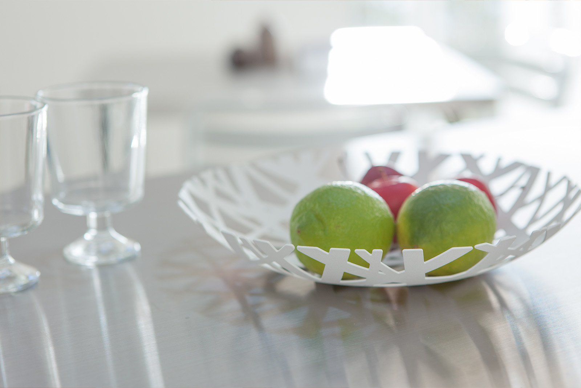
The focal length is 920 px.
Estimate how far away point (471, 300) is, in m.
0.55
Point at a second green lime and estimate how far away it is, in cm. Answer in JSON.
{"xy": [341, 222], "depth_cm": 54.6}
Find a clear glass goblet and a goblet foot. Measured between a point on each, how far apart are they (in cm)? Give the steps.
Clear glass goblet: at (97, 162), depth ≈ 63.0 cm
Goblet foot: at (101, 249), depth ≈ 63.5 cm
Difference across the image ≈ 6.0 cm
Depth difference = 63.5 − 63.0 = 0.5 cm
Distance = √(difference across the image² + depth difference²) = √(6.0² + 0.5²) = 6.0 cm
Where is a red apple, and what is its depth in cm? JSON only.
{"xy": [394, 190], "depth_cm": 61.1}
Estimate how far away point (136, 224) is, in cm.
70.6
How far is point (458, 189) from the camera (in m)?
0.56
